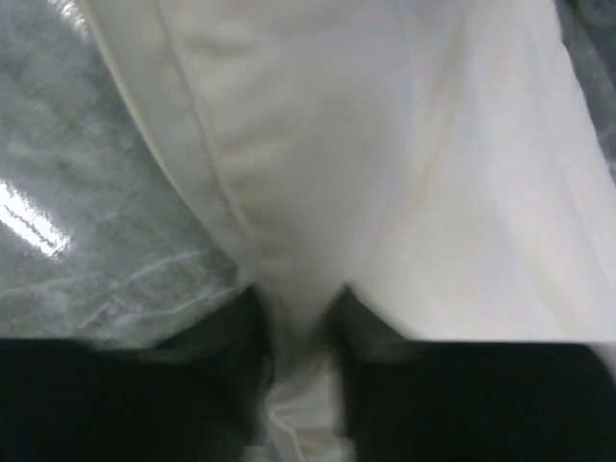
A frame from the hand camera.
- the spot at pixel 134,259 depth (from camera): 21.6 centimeters
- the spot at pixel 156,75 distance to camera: 15.5 centimeters
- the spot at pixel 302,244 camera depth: 15.2 centimeters
